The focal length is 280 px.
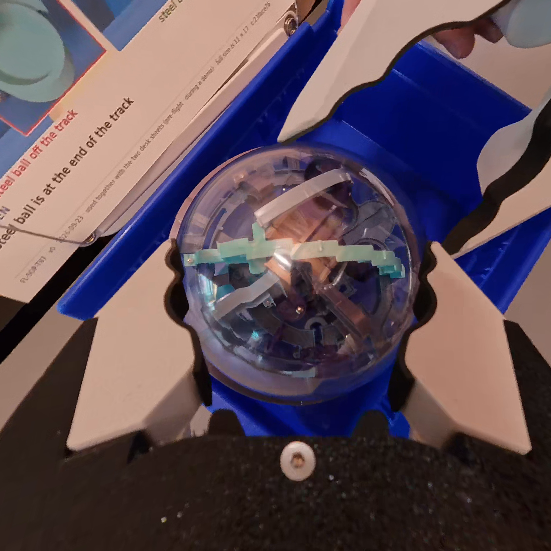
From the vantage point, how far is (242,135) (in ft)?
0.679

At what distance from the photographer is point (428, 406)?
62 mm

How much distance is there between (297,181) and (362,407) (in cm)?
17.9

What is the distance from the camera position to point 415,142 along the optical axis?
0.243m

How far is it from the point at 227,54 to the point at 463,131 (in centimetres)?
17.8

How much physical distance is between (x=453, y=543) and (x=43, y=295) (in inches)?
13.69

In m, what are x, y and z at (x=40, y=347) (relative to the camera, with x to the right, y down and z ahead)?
(-0.211, 0.064, 0.283)

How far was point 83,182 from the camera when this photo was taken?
0.542ft

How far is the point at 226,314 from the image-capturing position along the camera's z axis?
0.441 feet

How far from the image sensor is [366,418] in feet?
0.197

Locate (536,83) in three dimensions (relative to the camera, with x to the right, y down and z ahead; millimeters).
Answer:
(280, -206, 273)

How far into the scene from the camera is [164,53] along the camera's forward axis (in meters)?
0.160

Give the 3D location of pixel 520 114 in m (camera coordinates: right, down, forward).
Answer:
(0.163, -0.107, 0.171)

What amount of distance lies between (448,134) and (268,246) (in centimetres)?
19.6

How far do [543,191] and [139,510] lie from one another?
0.164 m

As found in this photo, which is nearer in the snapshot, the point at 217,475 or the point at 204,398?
the point at 217,475

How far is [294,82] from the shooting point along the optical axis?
21.4 centimetres

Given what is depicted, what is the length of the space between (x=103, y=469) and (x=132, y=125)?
170 mm

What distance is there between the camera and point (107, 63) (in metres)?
0.151
